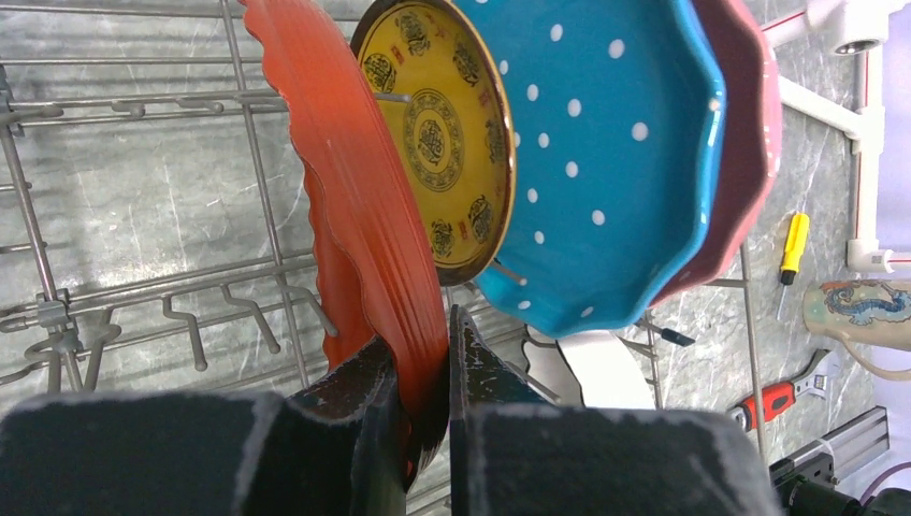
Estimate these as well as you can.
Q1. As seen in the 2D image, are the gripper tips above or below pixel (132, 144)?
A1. below

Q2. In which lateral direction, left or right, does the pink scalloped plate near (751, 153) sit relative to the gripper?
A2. right

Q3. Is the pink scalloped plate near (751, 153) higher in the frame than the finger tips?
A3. yes

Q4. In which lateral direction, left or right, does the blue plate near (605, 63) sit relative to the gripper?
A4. right

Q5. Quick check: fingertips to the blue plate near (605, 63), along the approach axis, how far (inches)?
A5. 4.5 inches

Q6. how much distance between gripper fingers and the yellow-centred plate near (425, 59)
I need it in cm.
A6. 14.8 centimetres

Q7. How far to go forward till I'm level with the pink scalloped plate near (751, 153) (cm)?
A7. 7.3 centimetres

